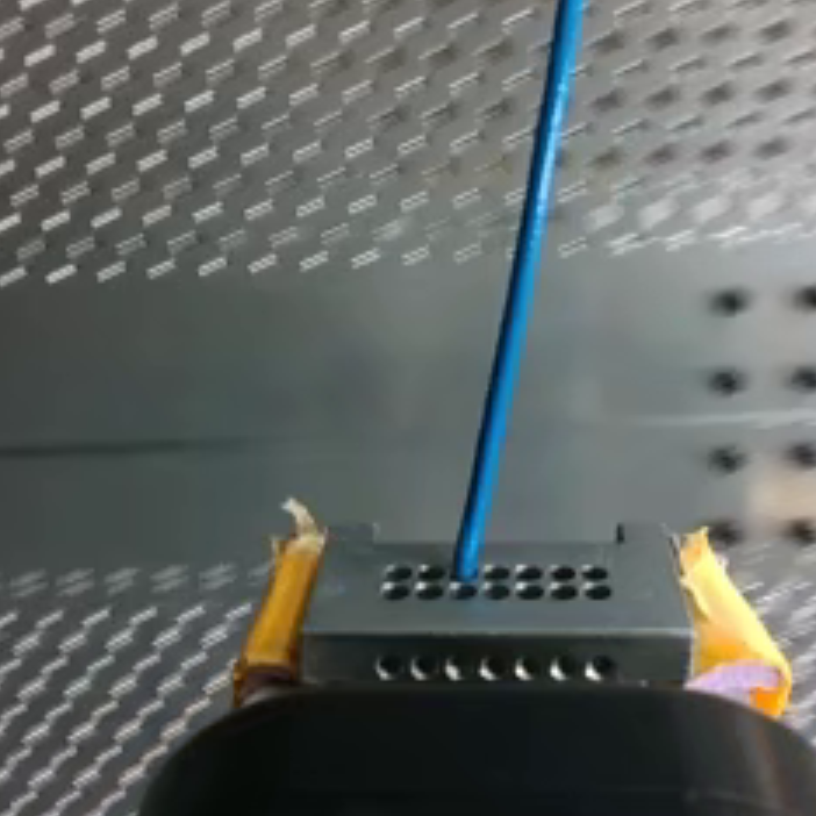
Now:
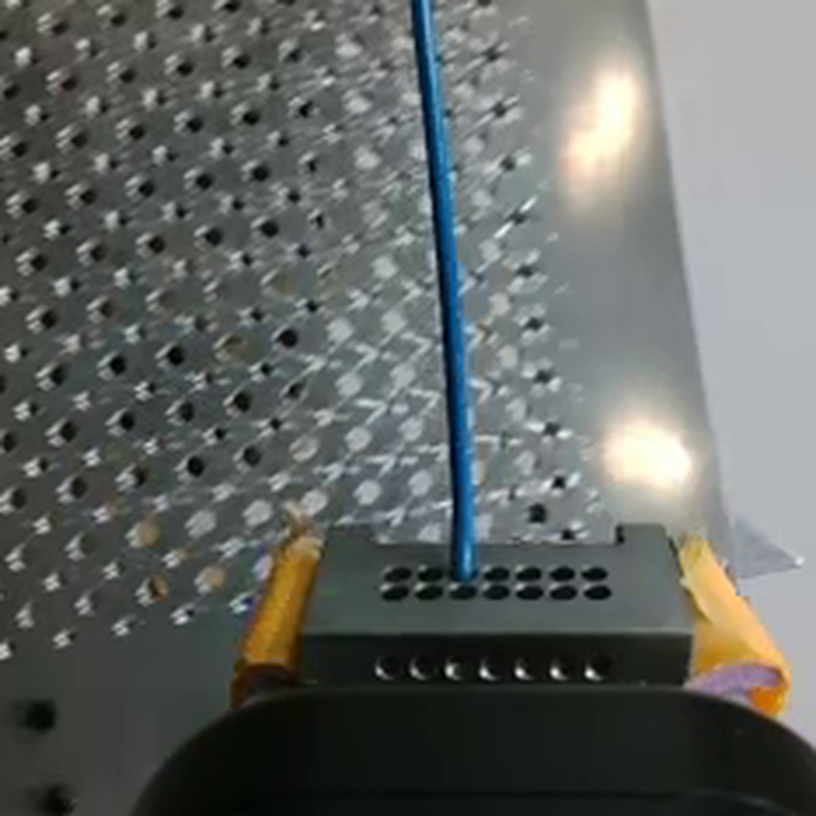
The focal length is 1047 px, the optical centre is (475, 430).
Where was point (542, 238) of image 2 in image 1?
out of view
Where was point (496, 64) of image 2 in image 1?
out of view
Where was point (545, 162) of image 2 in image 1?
out of view
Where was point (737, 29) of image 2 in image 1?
out of view
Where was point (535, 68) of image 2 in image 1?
out of view
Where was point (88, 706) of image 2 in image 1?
out of view
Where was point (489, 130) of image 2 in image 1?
out of view
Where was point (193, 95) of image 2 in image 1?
out of view
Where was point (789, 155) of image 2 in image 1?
out of view
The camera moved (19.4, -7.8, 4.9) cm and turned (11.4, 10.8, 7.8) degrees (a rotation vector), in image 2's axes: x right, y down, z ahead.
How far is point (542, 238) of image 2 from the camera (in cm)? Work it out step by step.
Same point in image 1: out of view, so can't triangulate
Estimated depth ≈ 39.0 cm
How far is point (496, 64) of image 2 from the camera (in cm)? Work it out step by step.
Same point in image 1: out of view, so can't triangulate
Estimated depth ≈ 38.8 cm
